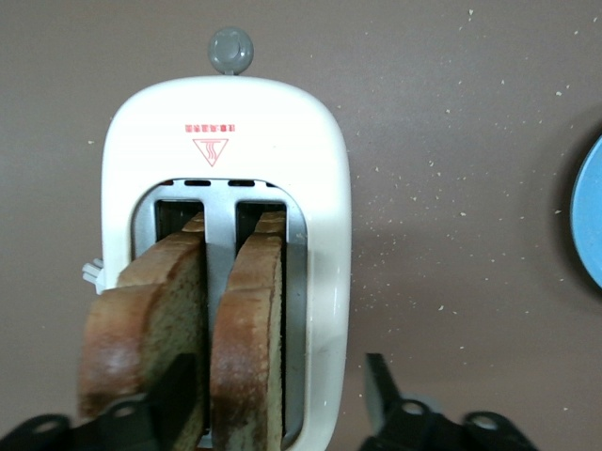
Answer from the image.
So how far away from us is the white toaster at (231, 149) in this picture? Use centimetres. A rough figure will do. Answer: 17 centimeters.
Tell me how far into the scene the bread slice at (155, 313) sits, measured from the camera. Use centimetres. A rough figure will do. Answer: 13 centimeters.
